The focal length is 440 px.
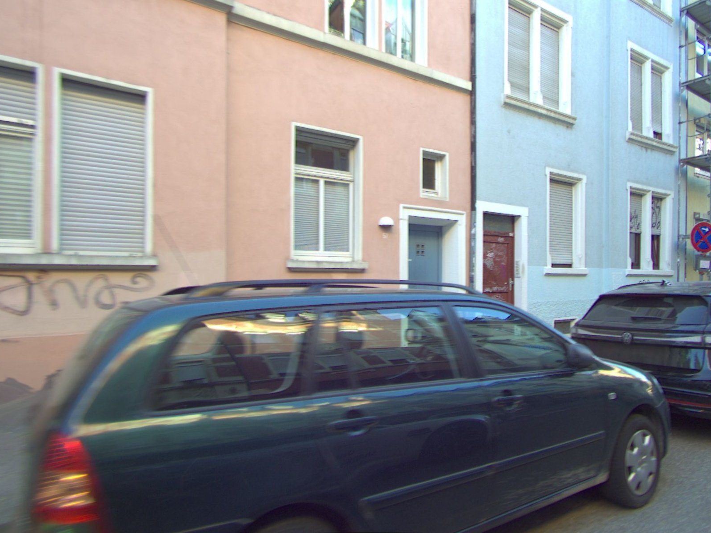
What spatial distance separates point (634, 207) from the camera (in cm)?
1137

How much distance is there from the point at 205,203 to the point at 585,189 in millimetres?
8727

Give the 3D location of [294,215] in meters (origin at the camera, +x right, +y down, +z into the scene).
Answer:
(-0.93, -0.75, 6.75)

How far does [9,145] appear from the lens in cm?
484

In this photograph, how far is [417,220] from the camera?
8.08 m

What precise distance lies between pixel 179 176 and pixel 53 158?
1264mm

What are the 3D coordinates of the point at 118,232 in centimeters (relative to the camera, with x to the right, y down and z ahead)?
(-280, -39, 529)

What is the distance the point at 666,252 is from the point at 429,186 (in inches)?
331

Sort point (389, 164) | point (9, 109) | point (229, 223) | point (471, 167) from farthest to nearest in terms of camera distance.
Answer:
1. point (471, 167)
2. point (389, 164)
3. point (229, 223)
4. point (9, 109)

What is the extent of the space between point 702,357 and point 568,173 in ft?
22.4

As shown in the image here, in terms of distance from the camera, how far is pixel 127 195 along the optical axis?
5.34 m

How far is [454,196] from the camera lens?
8.02 m

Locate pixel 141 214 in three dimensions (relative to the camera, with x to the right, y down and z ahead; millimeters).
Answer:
(-2597, -610, 5415)

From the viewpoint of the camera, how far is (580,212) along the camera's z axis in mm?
10112

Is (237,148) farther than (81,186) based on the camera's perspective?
Yes

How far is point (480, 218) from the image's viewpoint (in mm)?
8745

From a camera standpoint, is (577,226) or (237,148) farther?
(577,226)

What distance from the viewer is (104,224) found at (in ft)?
17.1

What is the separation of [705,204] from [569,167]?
4.47 metres

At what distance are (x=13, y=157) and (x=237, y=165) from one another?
2.40 metres

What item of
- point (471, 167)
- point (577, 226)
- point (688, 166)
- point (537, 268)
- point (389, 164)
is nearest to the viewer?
point (389, 164)

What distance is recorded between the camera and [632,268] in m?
11.0

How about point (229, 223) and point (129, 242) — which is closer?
point (129, 242)
